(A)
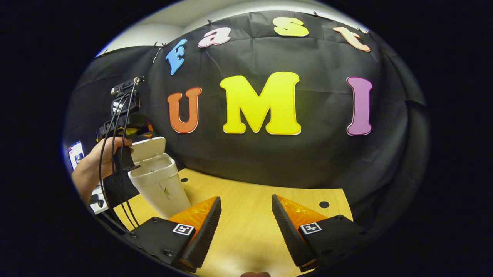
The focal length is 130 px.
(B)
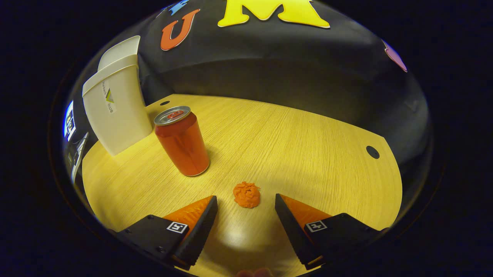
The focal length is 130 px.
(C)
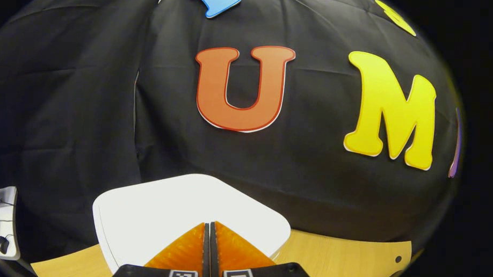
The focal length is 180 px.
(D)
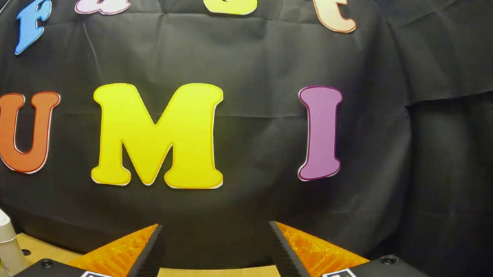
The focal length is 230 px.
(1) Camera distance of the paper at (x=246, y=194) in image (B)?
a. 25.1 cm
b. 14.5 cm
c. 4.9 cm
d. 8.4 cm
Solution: b. 14.5 cm
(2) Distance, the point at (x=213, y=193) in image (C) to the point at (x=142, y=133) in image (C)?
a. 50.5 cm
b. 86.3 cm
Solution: a. 50.5 cm
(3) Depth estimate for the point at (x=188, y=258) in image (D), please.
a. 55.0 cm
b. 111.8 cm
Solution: a. 55.0 cm
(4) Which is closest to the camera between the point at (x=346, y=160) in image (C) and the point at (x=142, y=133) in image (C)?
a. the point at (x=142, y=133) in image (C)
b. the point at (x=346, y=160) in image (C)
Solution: b. the point at (x=346, y=160) in image (C)
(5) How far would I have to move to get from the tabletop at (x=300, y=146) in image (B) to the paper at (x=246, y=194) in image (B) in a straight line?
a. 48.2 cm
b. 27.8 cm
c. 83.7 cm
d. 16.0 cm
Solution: d. 16.0 cm
